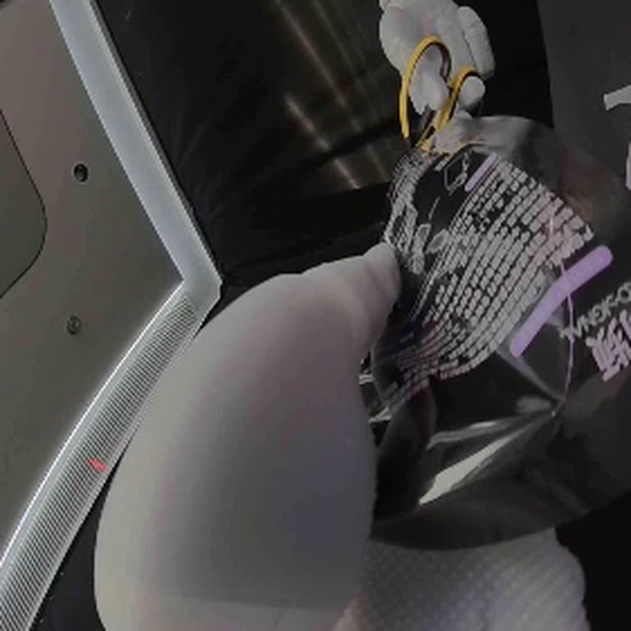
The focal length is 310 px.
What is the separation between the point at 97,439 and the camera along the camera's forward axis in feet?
3.430

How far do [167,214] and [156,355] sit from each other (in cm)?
57.0

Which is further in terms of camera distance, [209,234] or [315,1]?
[209,234]

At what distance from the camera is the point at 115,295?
47.13 inches

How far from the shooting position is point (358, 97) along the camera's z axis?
40.55 inches

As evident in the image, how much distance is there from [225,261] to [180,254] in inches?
10.82

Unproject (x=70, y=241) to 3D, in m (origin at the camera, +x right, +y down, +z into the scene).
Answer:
(-1.020, -0.257, 1.014)

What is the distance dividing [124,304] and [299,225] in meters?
0.875

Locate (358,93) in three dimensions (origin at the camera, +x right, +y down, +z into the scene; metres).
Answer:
(0.158, -0.668, 1.021)

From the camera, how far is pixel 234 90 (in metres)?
1.131

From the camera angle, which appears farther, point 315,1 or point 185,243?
point 185,243

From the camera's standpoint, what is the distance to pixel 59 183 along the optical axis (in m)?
0.955

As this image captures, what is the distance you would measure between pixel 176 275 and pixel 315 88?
3.242ft

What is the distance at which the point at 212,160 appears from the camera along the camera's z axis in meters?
1.343

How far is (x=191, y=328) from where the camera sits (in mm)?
1513

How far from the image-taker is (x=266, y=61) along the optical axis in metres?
1.038
